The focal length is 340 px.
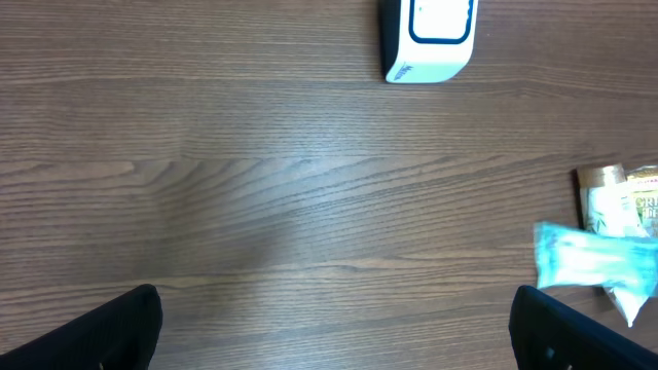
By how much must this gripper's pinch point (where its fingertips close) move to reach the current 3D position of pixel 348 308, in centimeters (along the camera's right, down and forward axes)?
(2.0, 11.0, 29.5)

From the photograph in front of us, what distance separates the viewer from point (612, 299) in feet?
1.443

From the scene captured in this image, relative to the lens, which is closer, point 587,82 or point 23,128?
point 23,128

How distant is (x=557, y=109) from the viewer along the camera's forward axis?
464 millimetres

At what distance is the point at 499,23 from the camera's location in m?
0.449

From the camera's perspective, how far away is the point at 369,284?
0.397 meters

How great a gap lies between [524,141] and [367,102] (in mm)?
228

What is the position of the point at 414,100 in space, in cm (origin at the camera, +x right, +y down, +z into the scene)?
(10.5, -10.8, 41.9)

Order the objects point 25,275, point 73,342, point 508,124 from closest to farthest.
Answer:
point 73,342 < point 25,275 < point 508,124

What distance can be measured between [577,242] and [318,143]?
0.388 meters

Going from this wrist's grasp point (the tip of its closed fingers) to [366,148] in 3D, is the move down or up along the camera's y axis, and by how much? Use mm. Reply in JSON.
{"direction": "up", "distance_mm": 79}

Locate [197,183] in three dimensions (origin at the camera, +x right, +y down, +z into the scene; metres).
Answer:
(-0.144, -0.003, 0.360)

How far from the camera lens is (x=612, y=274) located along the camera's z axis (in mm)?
440

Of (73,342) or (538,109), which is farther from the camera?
(538,109)

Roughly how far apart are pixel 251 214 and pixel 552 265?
0.407 m

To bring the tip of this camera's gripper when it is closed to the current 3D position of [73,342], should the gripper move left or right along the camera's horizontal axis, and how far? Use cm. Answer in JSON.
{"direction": "left", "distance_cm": 5.0}

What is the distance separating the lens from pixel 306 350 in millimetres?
378

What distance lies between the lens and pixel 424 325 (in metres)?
0.409

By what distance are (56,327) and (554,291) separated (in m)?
0.591

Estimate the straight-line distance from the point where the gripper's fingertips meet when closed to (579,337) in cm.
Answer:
5.8

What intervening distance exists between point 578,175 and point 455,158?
0.187 meters

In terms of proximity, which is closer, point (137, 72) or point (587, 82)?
point (137, 72)

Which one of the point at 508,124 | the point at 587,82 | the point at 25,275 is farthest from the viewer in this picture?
the point at 587,82

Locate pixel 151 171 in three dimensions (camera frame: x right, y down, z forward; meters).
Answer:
(-0.190, -0.016, 0.351)

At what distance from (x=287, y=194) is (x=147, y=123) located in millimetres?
166

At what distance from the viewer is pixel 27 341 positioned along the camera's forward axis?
0.322 m

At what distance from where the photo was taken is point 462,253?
1.391 feet
